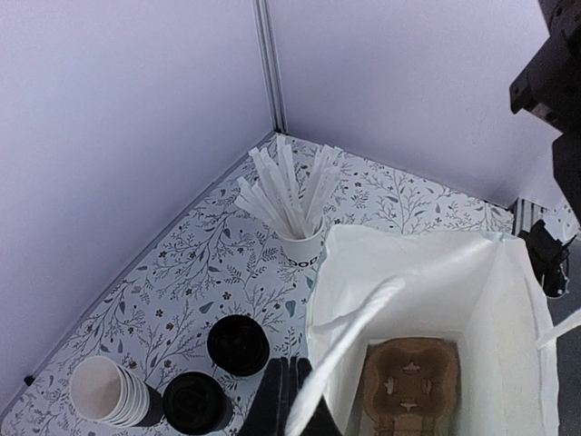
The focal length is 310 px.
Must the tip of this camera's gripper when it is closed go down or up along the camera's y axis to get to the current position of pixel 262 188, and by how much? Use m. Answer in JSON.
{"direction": "up", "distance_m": 0.092}

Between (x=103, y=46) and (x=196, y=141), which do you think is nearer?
(x=103, y=46)

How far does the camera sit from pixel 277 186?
48.1 centimetres

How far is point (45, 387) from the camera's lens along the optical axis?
0.437 m

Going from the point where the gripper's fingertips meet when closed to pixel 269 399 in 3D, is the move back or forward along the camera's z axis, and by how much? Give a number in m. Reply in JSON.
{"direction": "back", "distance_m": 0.026}

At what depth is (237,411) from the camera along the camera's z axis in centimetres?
41.9

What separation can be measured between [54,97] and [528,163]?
3.196ft

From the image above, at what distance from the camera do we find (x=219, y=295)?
1.868 feet

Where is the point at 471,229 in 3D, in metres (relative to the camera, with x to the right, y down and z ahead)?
(0.406, 0.034, 0.602)

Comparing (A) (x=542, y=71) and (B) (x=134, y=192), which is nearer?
(A) (x=542, y=71)

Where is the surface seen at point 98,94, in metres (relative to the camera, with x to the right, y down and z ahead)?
(-0.340, -0.215, 0.457)

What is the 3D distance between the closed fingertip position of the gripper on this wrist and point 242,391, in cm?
42.7

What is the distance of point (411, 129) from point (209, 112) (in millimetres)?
501

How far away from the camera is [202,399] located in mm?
333

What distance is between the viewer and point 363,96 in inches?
28.77

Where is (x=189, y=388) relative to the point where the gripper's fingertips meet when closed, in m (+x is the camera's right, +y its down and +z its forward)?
(-0.127, 0.173, 0.249)

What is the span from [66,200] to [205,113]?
14.77 inches

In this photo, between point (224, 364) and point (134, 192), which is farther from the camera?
point (134, 192)

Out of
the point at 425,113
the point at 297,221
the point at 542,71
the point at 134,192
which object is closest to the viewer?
the point at 542,71

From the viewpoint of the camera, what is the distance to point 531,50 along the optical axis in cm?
41.6

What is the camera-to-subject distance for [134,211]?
2.034ft

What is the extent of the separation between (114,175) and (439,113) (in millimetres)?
723

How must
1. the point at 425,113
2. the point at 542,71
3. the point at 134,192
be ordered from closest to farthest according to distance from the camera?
1. the point at 542,71
2. the point at 134,192
3. the point at 425,113

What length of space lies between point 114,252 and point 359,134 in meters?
0.684

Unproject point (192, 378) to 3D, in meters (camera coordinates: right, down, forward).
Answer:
(-0.125, 0.215, 0.353)

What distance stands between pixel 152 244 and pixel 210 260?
0.533ft

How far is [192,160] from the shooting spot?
717mm
